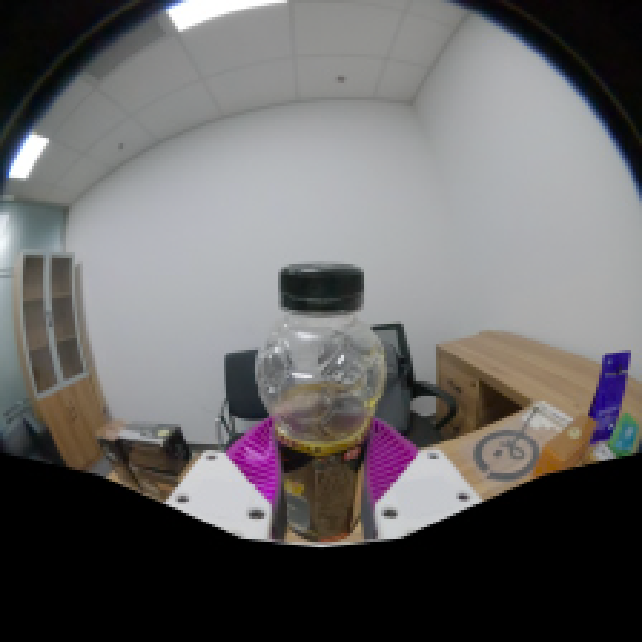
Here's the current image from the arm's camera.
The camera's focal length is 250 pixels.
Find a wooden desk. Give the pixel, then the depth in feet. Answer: (511, 374), 2.2 feet
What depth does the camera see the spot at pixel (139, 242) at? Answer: I'd estimate 4.8 feet.
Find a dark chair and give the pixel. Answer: (242, 382)
